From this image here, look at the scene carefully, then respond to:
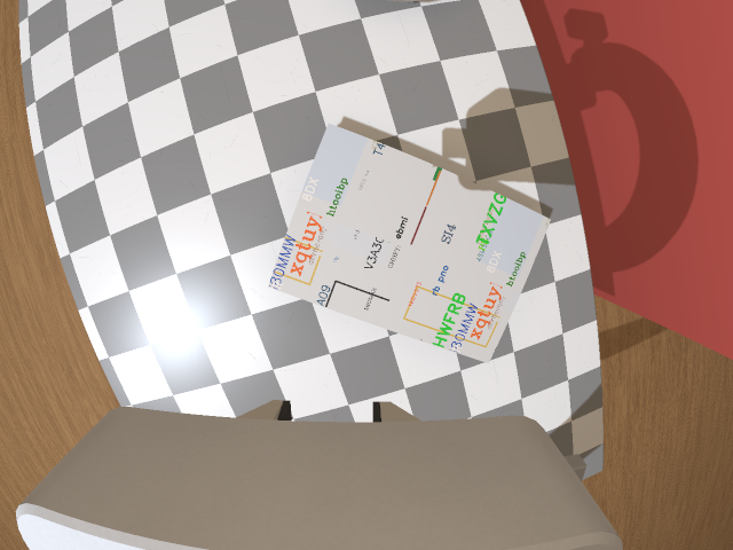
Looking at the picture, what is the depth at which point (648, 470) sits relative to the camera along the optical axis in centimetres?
128.9

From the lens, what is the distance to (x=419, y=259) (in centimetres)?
33.0

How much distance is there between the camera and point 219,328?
13.98 inches

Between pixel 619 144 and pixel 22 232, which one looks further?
pixel 22 232

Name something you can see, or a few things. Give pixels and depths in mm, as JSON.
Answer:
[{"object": "book", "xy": [407, 245], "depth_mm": 327}]

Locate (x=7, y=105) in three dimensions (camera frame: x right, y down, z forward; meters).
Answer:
(-1.170, -0.546, 0.891)

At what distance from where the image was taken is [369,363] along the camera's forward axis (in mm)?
369

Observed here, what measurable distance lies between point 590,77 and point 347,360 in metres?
0.750

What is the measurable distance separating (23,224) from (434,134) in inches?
51.55

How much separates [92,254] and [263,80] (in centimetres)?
23.0

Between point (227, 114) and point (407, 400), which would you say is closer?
point (227, 114)

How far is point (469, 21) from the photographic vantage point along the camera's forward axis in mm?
312

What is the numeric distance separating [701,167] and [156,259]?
749mm

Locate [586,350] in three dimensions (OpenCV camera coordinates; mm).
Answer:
(230, 79, 381)

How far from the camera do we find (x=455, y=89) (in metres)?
0.325

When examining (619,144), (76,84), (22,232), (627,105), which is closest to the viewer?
(76,84)

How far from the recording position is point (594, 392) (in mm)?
392

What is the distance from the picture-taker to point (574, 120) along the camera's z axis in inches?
31.92
